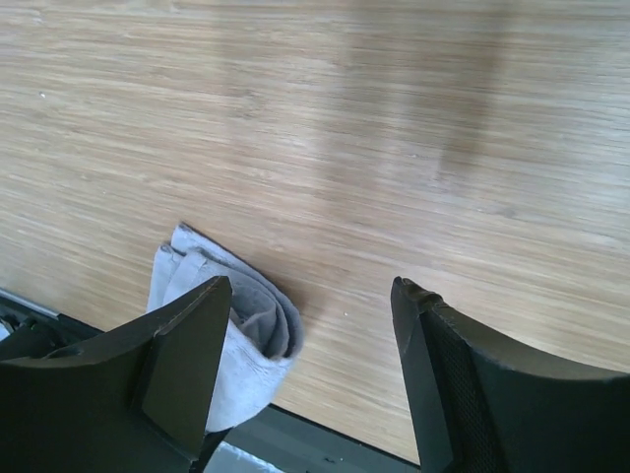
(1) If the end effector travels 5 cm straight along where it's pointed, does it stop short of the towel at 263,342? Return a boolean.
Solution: false
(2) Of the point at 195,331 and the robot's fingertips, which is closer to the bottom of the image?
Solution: The point at 195,331 is closer to the bottom edge than the robot's fingertips.
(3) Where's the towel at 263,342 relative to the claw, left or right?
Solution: Easy: left.
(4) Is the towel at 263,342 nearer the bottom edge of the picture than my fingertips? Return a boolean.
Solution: True.
